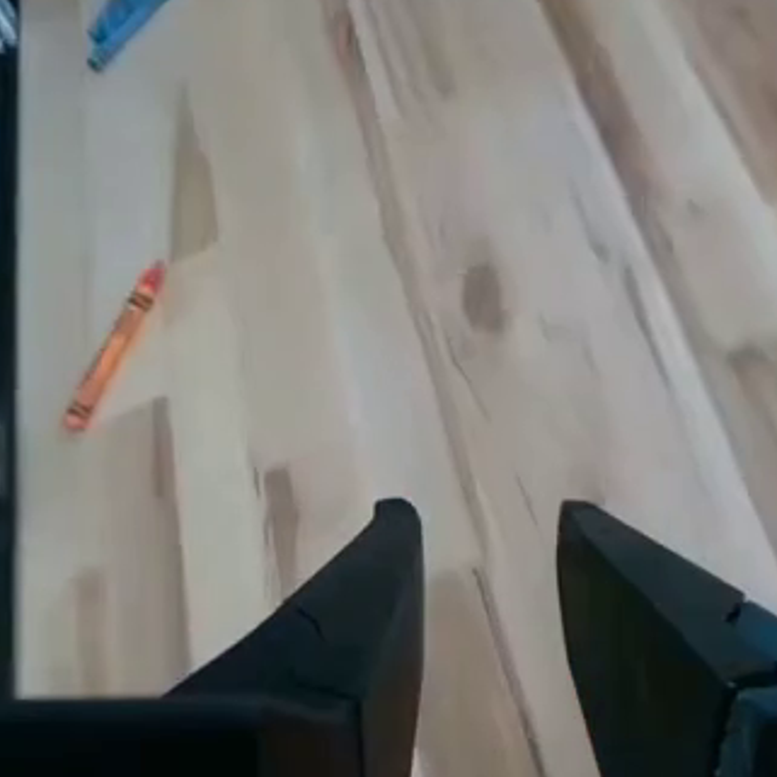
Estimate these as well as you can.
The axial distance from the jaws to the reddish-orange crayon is 28.1cm.
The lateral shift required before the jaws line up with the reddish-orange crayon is 15.4cm to the left.
